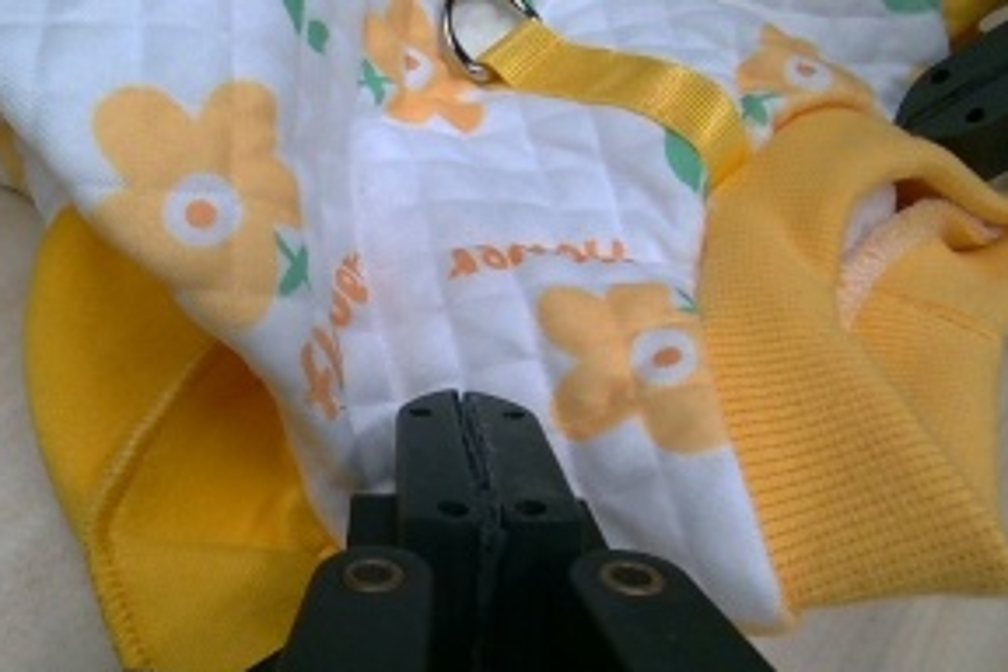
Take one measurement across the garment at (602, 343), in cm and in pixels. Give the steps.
Actual size ≈ 14.3 cm
Edge pixels: (29, 343), (999, 343)
Size in pixels = 999 - 29 = 970 px
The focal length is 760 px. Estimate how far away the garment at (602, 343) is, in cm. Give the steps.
Depth = focal length * actual size / size in pixels = 760 * 14.3 / 970 = 11.2 cm
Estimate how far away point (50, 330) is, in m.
0.098
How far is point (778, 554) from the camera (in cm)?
8.8
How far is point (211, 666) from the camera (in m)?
0.086
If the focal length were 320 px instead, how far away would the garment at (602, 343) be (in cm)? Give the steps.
Depth = focal length * actual size / size in pixels = 320 * 14.3 / 970 = 4.7 cm
